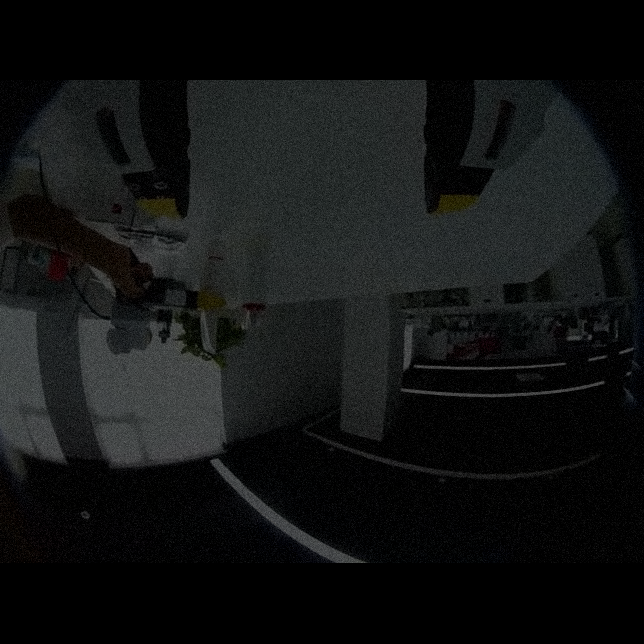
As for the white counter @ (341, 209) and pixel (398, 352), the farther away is pixel (398, 352).
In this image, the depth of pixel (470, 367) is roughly 165.4 in.
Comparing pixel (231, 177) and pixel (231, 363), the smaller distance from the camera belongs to pixel (231, 177).
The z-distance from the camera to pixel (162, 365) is 71.6 in.
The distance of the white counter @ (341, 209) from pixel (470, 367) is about 231.1 in.
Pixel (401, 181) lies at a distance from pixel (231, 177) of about 7.6 in.
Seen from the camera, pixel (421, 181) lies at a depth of 7.4 in.
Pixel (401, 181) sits 7.7 in from the camera.
